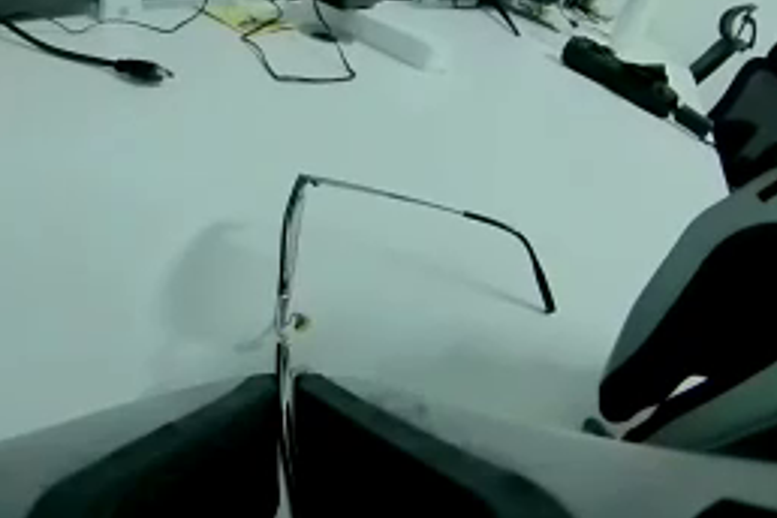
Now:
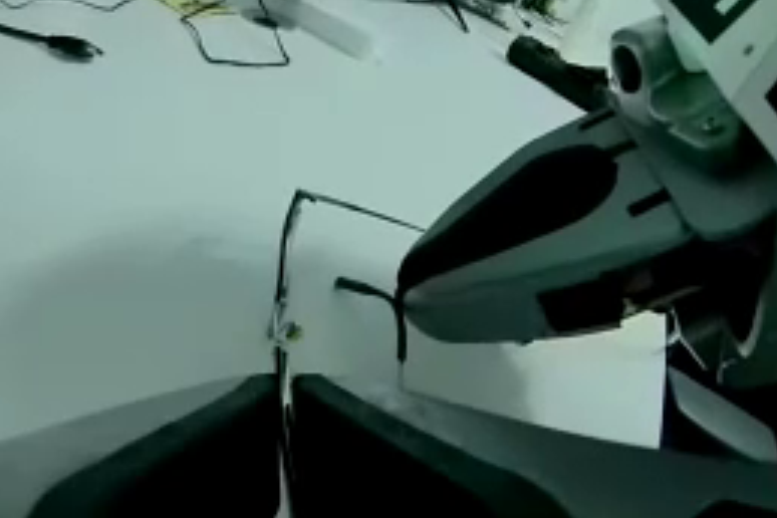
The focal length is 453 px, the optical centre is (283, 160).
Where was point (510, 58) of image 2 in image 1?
[565, 60]
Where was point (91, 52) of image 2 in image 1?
[160, 75]
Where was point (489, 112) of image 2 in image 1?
[548, 116]
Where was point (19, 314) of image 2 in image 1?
[122, 352]
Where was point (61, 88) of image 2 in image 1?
[129, 112]
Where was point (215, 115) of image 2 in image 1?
[292, 134]
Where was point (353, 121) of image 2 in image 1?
[428, 134]
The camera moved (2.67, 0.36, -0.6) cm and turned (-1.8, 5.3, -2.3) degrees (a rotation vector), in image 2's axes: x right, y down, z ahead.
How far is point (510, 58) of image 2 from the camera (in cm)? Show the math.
In image 1: (565, 60)
Lens distortion: too large to triangulate
Depth by eye: about 76.2 cm
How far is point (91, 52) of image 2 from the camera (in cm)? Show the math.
In image 1: (160, 75)
Lens distortion: too large to triangulate
Depth by eye: about 32.1 cm
